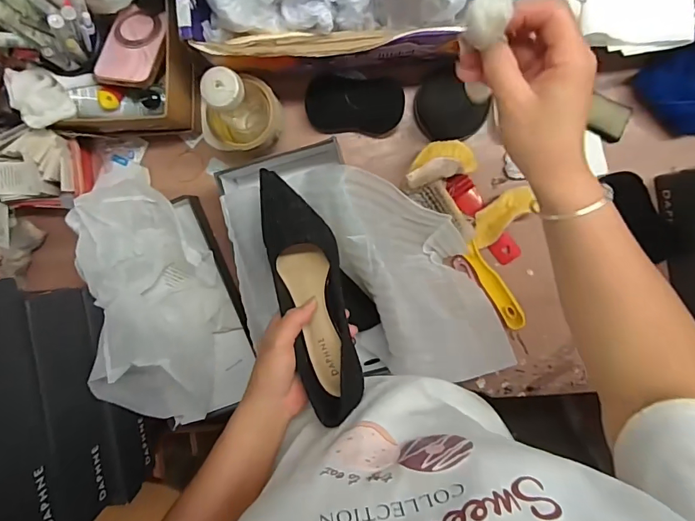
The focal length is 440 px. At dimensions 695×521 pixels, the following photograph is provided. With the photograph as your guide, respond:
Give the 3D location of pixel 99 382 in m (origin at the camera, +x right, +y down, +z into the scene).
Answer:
(-0.312, 0.154, 0.539)

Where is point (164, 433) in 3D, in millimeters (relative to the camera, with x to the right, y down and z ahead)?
(-443, 418, 1048)

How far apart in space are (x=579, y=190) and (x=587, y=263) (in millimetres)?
59

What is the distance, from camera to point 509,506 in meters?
0.267

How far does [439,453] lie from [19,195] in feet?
2.001

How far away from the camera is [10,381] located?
0.432 meters

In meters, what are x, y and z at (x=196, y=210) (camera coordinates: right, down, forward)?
(-0.216, -0.071, 0.622)

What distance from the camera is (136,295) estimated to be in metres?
0.603

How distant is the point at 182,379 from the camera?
0.552m

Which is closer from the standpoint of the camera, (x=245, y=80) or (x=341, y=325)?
(x=341, y=325)

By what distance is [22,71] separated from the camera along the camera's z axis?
49.6 centimetres

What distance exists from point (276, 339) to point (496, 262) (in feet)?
1.148

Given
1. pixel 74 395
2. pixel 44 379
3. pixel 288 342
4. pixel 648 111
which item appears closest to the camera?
pixel 288 342

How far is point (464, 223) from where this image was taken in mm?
588

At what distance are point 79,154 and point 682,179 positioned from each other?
2.485 ft

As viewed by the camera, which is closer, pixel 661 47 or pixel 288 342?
pixel 288 342

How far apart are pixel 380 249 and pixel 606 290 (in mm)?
239

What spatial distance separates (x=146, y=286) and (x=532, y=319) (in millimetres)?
540

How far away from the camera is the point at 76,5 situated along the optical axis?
1.557ft

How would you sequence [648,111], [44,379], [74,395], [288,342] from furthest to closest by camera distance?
[648,111] → [74,395] → [44,379] → [288,342]

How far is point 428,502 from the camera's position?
279 millimetres

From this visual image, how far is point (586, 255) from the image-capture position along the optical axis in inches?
14.06

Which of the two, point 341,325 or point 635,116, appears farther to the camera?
point 635,116
